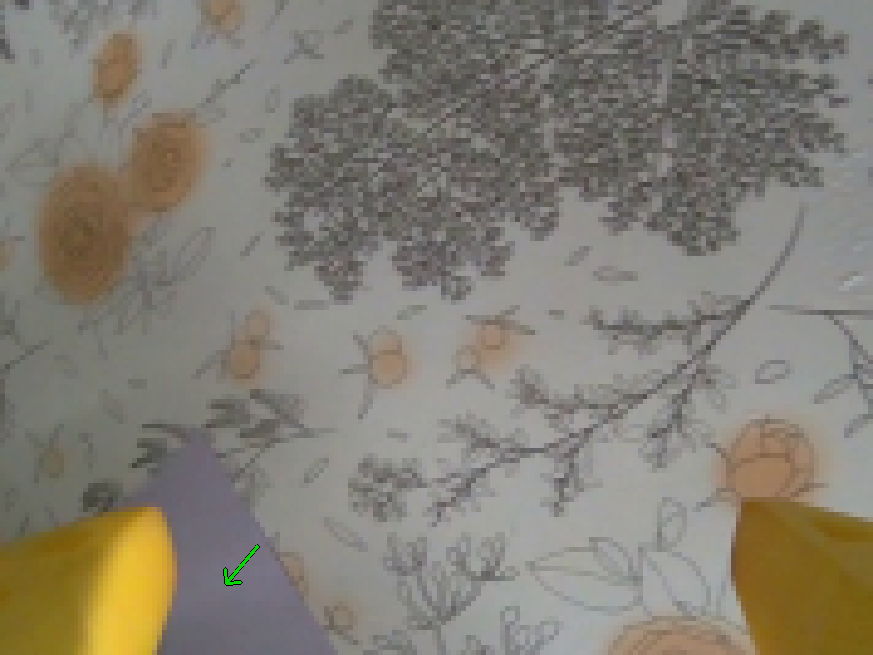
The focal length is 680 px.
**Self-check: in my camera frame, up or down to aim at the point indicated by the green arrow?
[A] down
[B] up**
A

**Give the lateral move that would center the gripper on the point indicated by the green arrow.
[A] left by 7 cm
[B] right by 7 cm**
A

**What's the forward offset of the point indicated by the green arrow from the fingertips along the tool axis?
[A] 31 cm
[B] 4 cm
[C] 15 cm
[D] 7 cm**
D

